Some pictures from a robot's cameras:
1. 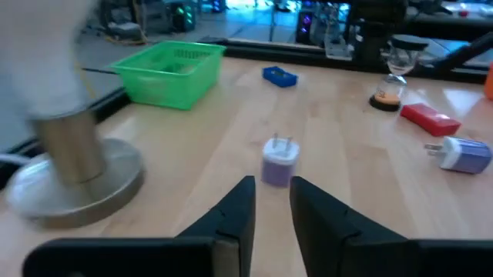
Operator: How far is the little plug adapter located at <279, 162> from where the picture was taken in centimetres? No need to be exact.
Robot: 21
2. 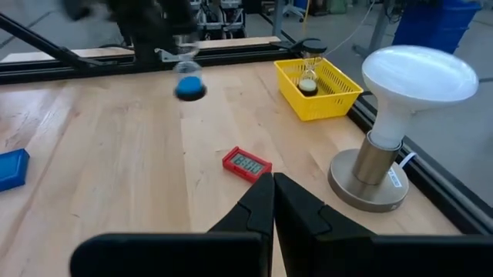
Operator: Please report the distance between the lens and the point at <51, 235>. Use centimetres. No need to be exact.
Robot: 27
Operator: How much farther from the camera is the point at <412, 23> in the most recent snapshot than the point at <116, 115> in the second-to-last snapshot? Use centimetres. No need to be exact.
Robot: 213
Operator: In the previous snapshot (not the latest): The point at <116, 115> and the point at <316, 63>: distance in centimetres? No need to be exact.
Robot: 39
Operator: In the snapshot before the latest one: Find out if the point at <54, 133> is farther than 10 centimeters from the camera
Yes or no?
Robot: yes
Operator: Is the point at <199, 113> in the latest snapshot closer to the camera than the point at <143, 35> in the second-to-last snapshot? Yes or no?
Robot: yes
